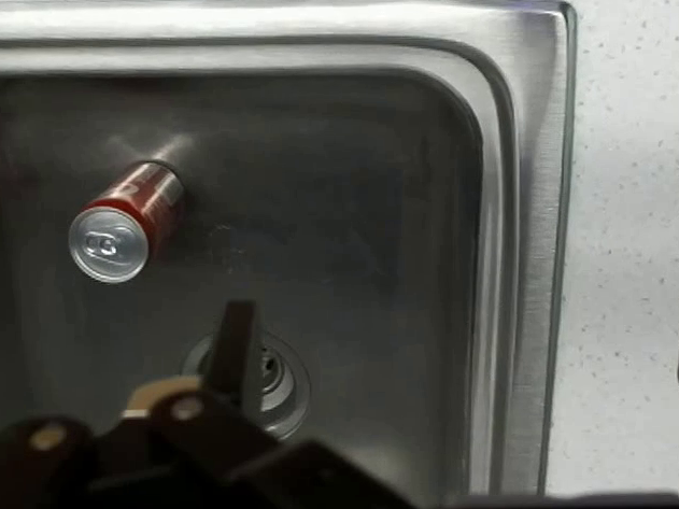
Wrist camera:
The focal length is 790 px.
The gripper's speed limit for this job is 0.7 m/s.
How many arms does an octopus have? An octopus has eight arms.
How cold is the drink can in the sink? Can't tell from the photo
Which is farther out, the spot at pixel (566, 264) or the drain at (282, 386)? The drain at (282, 386).
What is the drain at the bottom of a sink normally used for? It lets water flow out of the sink.
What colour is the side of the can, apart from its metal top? Mostly red
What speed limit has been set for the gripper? 0.7 m/s
